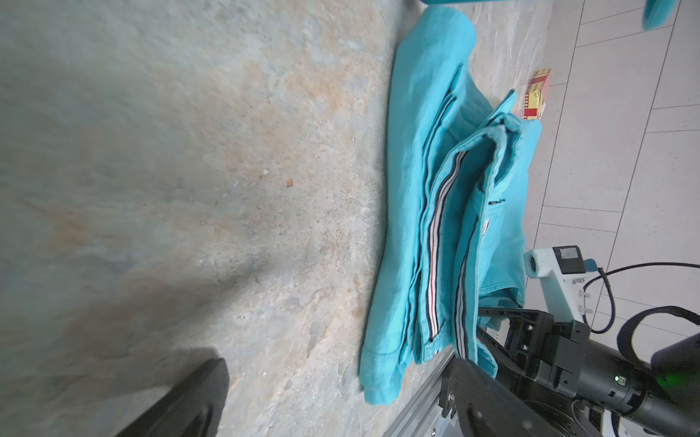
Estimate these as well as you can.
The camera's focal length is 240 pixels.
Query: sideways + vertical offset from gripper axis to the blue fabric at pixel (x=460, y=148)
Use cm.
Result: right by 7.3 cm, up by 5.7 cm
Query: I want to know how far the blue fabric at pixel (x=460, y=148) is from the camera. Use cm.
Result: approximately 15.5 cm
